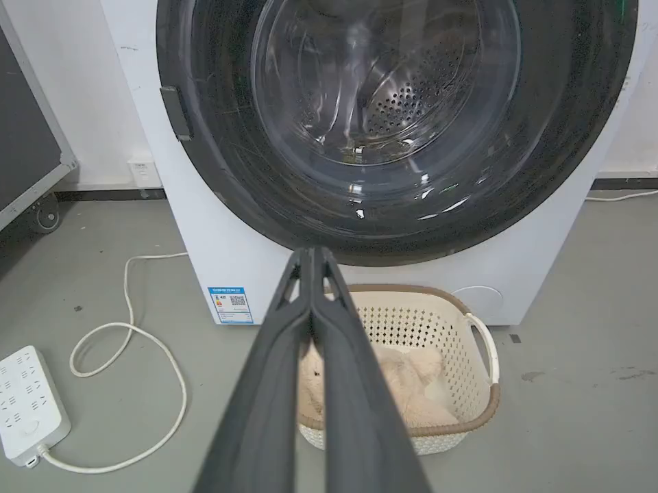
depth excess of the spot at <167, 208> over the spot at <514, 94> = 72 cm
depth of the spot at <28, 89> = 89 cm
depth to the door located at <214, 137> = 40 cm
